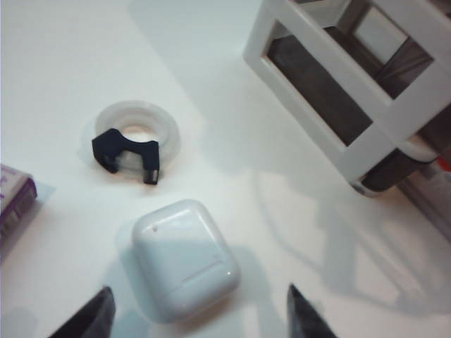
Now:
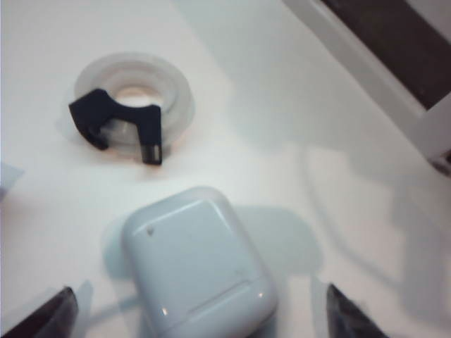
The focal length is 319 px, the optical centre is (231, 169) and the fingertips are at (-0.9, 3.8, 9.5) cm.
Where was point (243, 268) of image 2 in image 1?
[217, 253]
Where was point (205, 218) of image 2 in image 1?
[191, 221]
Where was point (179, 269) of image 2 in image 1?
[175, 254]
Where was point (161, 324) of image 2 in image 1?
[164, 288]
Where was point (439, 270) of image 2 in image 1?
[351, 259]
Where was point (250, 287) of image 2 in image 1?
[223, 265]
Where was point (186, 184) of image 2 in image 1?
[176, 198]
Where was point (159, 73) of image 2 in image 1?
[156, 117]
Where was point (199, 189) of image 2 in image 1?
[186, 201]
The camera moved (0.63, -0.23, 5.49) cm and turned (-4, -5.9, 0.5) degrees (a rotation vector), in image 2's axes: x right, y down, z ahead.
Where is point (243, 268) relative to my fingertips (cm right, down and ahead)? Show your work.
Same point in image 1: (217, 253)
Lens distortion: small
Corrected for the turn = (217, 253) rotated by (4, 5.9, -0.5) degrees = (250, 230)
Disparity in y = 230 - 268 = -38 px
Pixels from centre = 230 - 169 = 61 px
Depth = (focal length × move down - pixels from centre × move ahead) / disparity = (319 × (-0.23) - 61 × 5.49) / (-38) = (-73.37 - 334.89) / (-38) = -408.26 / (-38) = 10.7 cm
Right of the camera = (x - centre x) × depth / focal length = (243 - 231) × 10.7 / 319 = 0.4 cm
Down from the camera = (y - centre y) × depth / focal length = (268 - 169) × 10.7 / 319 = 3.3 cm
Offset = (right, down, depth) - fingertips = (0.4, 3.3, 10.7) - (-0.9, 3.8, 9.5) = (1.3, -0.5, 1.2) cm
Between the fingers? maybe
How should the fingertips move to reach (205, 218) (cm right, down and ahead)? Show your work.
Same point in image 1: (191, 221)
Lens distortion: small
Corrected for the turn = (191, 221) rotated by (4, 5.9, -0.5) degrees = (225, 198)
Disparity in x = 225 - 205 = 20 px
Pixels from centre = 225 - 231 = -6 px
Depth = (focal length × move right - pixels from centre × move ahead) / disparity = (319 × 0.63 - (-6) × 5.49) / 20 = (200.97 - (-32.94)) / 20 = 233.91 / 20 = 11.7 cm
Right of the camera = (x - centre x) × depth / focal length = (205 - 231) × 11.7 / 319 = -1.0 cm
Down from the camera = (y - centre y) × depth / focal length = (218 - 169) × 11.7 / 319 = 1.8 cm
Offset = (right, down, depth) - fingertips = (-1.0, 1.8, 11.7) - (-0.9, 3.8, 9.5) = (-0.1, -2.0, 2.2) cm
Between the fingers? no
